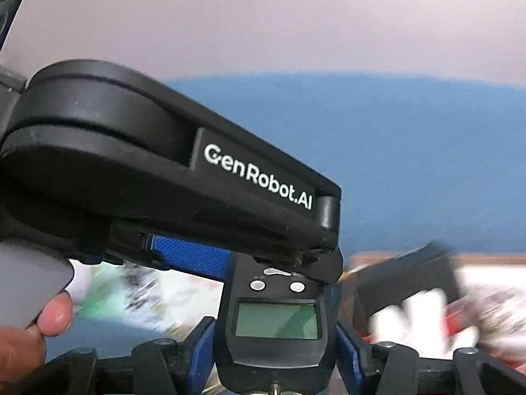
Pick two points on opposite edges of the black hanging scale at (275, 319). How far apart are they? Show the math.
True span ≈ 4.2 cm
Edge pixels: (216, 322), (335, 327)
Span in pixels = √((335 − 216)² + (327 − 322)²) = 119 px
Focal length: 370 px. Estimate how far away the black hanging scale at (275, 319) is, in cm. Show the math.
Depth = focal length × true span ÷ span in pixels = 370 × 4.2 ÷ 119 = 13.1 cm
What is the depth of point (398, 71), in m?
0.477
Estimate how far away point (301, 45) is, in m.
0.491
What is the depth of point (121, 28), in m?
0.523
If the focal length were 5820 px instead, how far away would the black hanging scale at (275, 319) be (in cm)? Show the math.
Depth = focal length × true span ÷ span in pixels = 5820 × 4.2 ÷ 119 = 205.4 cm
